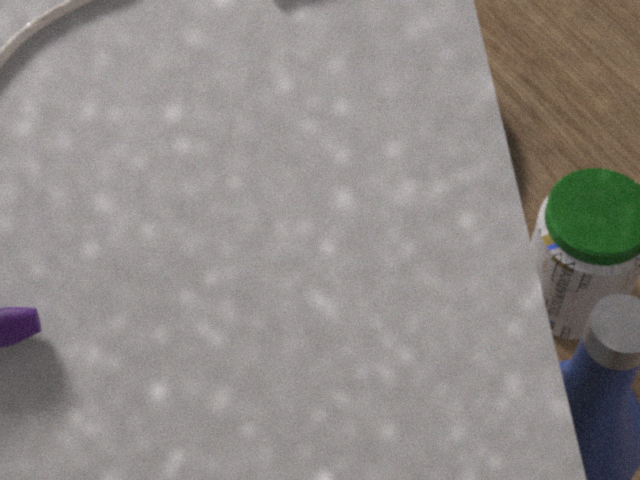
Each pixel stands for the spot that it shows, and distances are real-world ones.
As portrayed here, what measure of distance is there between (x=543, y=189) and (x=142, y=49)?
0.617 metres

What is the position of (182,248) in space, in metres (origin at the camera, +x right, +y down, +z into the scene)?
(-0.036, 0.002, 0.288)

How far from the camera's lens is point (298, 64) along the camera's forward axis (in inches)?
12.69

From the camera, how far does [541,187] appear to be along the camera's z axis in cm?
89.7

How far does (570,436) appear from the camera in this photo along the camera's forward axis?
0.259 m

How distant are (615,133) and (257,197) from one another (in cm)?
68.8

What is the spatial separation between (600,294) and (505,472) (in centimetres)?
52.6

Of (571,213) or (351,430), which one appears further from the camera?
(571,213)

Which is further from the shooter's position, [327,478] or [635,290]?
[635,290]

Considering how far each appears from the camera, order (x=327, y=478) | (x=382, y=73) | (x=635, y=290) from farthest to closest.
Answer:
(x=635, y=290), (x=382, y=73), (x=327, y=478)

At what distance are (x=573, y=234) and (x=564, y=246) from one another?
0.010m

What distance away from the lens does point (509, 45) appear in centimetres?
98.1

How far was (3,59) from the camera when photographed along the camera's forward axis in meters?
0.321

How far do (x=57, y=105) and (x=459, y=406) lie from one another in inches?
5.67

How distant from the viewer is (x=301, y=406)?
0.864ft

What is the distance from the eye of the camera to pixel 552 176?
903mm

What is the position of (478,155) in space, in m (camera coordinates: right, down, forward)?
(0.044, -0.023, 0.304)

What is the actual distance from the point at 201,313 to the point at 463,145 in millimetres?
88

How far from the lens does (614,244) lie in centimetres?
72.5

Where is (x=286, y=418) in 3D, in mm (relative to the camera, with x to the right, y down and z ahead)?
(-8, 43, 262)

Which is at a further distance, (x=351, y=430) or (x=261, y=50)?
(x=261, y=50)

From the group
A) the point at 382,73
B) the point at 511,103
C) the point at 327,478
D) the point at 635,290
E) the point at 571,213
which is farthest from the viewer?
the point at 511,103

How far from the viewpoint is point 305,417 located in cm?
26.2
